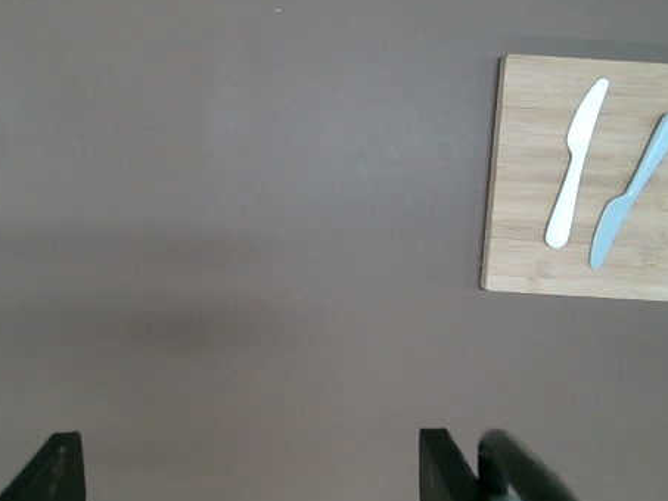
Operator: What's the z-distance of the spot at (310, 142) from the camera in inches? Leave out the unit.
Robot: 23
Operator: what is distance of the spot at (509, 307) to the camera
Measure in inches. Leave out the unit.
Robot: 24
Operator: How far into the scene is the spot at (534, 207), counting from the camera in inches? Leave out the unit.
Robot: 23
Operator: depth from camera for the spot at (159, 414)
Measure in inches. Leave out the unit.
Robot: 24
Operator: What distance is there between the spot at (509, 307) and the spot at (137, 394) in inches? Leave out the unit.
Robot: 16
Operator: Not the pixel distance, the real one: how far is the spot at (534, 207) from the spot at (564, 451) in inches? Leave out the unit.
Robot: 11
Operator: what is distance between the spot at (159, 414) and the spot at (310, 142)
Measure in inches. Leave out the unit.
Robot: 13
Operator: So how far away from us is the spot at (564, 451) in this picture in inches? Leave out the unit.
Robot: 25
